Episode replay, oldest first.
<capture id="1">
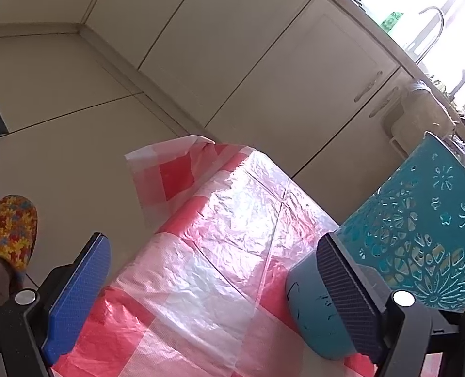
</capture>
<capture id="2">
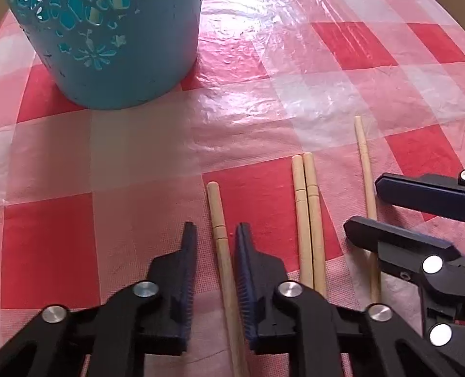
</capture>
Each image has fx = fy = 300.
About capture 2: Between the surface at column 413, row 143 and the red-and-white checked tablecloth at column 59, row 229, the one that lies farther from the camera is the surface at column 413, row 143.
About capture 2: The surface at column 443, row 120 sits 0.170 meters from the camera.
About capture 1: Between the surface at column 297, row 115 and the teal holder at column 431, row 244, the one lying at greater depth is the surface at column 297, row 115.
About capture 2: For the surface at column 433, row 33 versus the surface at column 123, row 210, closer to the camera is the surface at column 123, row 210.
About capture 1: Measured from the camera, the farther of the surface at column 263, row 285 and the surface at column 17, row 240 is the surface at column 17, row 240.
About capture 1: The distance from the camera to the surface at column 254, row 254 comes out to 0.229 meters.
